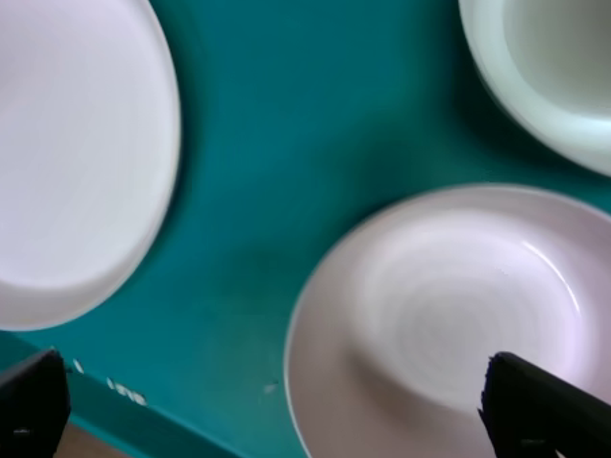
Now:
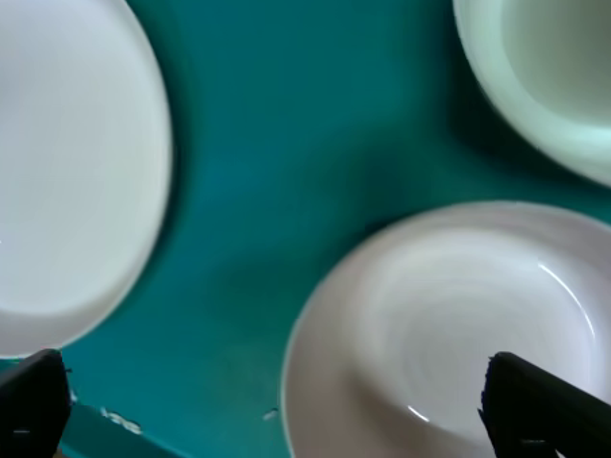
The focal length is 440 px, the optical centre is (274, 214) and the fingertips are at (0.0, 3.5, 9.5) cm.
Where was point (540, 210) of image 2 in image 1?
[533, 193]
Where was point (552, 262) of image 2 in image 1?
[542, 244]
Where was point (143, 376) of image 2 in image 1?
[149, 350]
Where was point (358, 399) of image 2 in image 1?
[357, 373]
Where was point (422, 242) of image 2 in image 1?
[419, 223]
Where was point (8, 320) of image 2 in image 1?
[13, 293]
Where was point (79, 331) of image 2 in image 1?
[84, 306]
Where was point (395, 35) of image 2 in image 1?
[403, 29]
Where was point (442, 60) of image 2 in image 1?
[448, 52]
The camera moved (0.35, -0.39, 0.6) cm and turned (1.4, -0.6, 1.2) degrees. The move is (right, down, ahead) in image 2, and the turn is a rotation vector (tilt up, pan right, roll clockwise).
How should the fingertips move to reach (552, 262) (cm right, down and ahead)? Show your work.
In image 1: (542, 244)
Lens distortion: small
Corrected for the turn = (542, 244) rotated by (-1.4, 0.6, -1.2) degrees = (550, 249)
Disparity in y = 249 − 262 = -13 px
Pixels from centre = 249 − 214 = 35 px
Depth = (focal length × move down − pixels from centre × move ahead) / disparity = (440 × (-0.39) − 35 × 0.6) / (-13) = (-171.6 − 21) / (-13) = -192.6 / (-13) = 14.8 cm
Right of the camera = (x − centre x) × depth / focal length = (552 − 274) × 14.8 / 440 = 9.4 cm
Down from the camera = (y − centre y) × depth / focal length = (262 − 214) × 14.8 / 440 = 1.6 cm
Offset = (right, down, depth) − fingertips = (9.4, 1.6, 14.8) − (0.0, 3.5, 9.5) = (9.4, -1.9, 5.3) cm
Between the fingers? no
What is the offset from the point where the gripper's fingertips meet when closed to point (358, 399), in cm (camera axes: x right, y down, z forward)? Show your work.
In image 1: (357, 373)
Lens distortion: small
Corrected for the turn = (357, 373) rotated by (-1.4, 0.6, -1.2) degrees = (366, 384)
Disparity in y = 384 − 399 = -15 px
Pixels from centre = 384 − 214 = 170 px
Depth = (focal length × move down − pixels from centre × move ahead) / disparity = (440 × (-0.39) − 170 × 0.6) / (-15) = (-171.6 − 102) / (-15) = -273.6 / (-15) = 18.2 cm
Right of the camera = (x − centre x) × depth / focal length = (358 − 274) × 18.2 / 440 = 3.5 cm
Down from the camera = (y − centre y) × depth / focal length = (399 − 214) × 18.2 / 440 = 7.7 cm
Offset = (right, down, depth) − fingertips = (3.5, 7.7, 18.2) − (0.0, 3.5, 9.5) = (3.5, 4.2, 8.7) cm
Between the fingers? no
